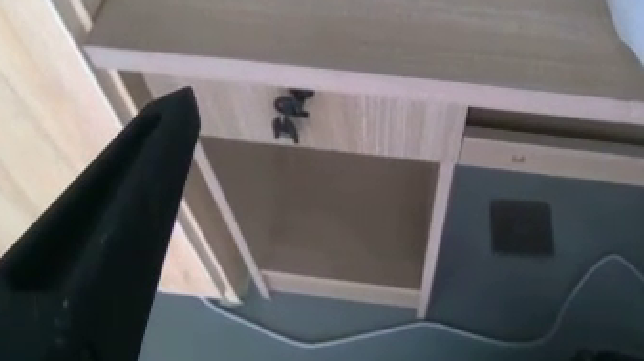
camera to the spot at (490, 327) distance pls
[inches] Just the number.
42.8
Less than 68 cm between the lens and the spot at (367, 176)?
No
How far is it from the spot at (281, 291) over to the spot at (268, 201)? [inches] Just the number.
7.8
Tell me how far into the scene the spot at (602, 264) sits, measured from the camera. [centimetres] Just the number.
112.6
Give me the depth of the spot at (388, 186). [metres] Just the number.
1.091
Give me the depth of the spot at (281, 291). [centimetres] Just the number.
113.3
